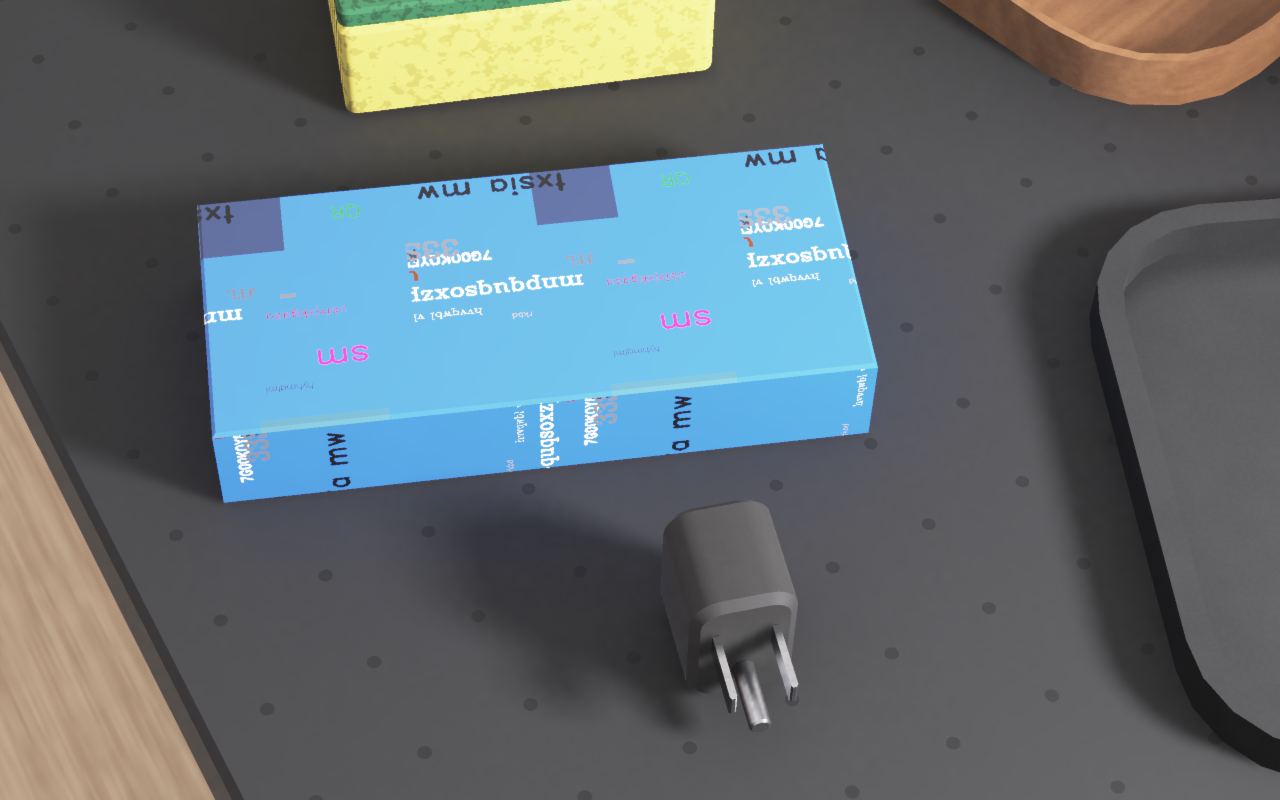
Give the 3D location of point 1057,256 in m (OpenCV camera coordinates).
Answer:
(0.100, -0.034, 0.654)

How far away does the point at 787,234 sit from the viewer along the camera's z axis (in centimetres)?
62.3

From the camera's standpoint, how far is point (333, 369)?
598 mm

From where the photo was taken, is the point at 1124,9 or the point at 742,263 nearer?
the point at 742,263

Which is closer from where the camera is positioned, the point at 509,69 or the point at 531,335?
the point at 531,335

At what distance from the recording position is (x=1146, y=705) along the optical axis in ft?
1.91

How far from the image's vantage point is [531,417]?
0.60 m

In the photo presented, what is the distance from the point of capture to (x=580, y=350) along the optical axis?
0.60 m

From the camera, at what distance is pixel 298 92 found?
68.1 cm

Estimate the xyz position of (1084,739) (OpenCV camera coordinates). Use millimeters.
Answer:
(93, 71, 576)

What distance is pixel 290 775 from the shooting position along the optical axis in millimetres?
567

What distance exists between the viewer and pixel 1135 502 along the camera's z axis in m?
0.61

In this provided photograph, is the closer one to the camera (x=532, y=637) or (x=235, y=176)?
(x=532, y=637)

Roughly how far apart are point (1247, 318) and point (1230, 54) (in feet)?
0.24

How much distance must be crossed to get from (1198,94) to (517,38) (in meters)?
0.17

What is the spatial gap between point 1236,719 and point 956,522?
7.7cm

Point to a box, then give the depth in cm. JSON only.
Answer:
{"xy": [530, 322], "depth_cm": 60.7}

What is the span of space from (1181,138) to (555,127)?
15.4 cm
